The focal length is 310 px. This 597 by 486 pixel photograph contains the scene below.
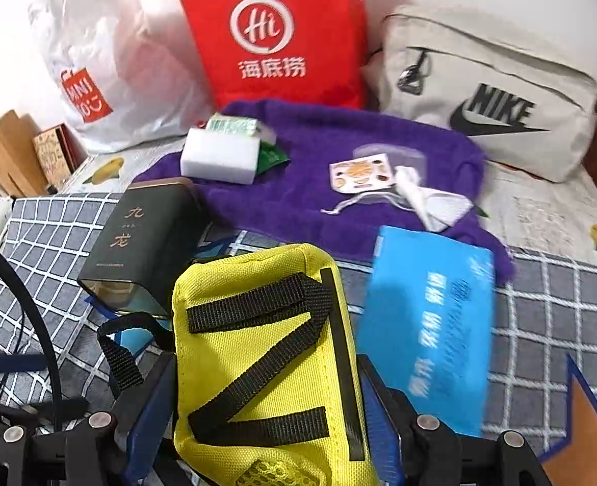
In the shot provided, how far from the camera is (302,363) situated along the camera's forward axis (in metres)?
0.10

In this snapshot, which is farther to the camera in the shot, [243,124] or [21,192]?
[21,192]

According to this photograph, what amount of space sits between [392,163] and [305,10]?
0.710 feet

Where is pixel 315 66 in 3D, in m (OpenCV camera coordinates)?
(0.028, -0.231, 0.365)

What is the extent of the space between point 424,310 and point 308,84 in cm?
33.7

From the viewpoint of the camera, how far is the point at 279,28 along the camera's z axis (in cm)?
33.4

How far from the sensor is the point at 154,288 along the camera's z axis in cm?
22.6

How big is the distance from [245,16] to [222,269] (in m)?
0.37

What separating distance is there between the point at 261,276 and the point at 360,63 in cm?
37.4

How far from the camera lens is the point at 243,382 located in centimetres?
10.1

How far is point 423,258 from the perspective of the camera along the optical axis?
0.651 ft

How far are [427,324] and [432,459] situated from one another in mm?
117

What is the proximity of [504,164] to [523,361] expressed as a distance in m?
0.28

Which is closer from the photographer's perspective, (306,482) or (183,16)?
(306,482)

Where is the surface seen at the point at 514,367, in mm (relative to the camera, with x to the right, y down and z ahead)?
(175, 91, 191)

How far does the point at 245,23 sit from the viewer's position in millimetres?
338

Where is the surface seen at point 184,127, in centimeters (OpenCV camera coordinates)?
(-17.6, -18.9, 45.6)

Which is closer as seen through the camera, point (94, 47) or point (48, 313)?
point (48, 313)

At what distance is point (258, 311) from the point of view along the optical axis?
11.6 centimetres

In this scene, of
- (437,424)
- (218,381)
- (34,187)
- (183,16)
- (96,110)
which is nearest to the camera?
(437,424)

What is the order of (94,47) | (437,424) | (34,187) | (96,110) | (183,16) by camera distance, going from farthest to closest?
(34,187)
(183,16)
(96,110)
(94,47)
(437,424)

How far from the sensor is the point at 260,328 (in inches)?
4.51

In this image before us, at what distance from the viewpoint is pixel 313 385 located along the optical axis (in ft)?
0.33
